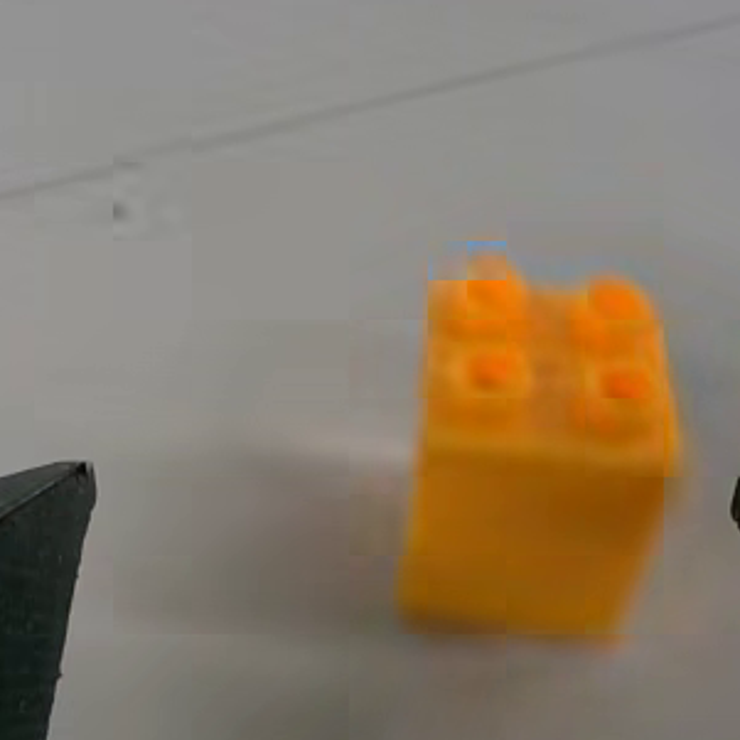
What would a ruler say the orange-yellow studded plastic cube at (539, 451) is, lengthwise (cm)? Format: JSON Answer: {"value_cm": 4.9}
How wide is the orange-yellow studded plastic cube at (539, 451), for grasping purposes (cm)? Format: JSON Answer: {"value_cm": 3.2}
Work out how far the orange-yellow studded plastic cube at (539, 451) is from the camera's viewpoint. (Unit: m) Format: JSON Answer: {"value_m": 0.117}
